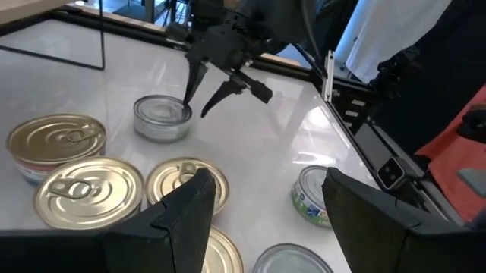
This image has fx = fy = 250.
Operator: can u tell if the silver-lidded tin at pixel (162, 116) is left or right of gripper
Robot: left
Operator: Would the silver-lidded tin at pixel (162, 116) remain out ahead of the end effector after it moves 7 in forward? Answer yes or no.
Robot: yes
Operator: Looking through the gripper camera, what's the vertical distance between the gripper's aim line and the gold lid at pixel (88, 194) (inches)?
Robot: down 2.6 in
Operator: If the end effector travels 5 in straight along where it's pointed, does it stop short of the gold lid at pixel (88, 194)? Answer yes or no.
Robot: no
Operator: what sideways move puts the gripper in line with the gold lid at pixel (88, 194) (inches)?
Robot: left 5.9 in
Operator: Please state the horizontal and vertical adjustment that aligns the gripper's axis with the silver tin at pixel (287, 258). Report lengths in inches.
Robot: right 1.2 in, down 5.2 in
Operator: Checking: how far is the silver tin at pixel (287, 258) from my camera right now (inches)?
Robot: 9.2 in
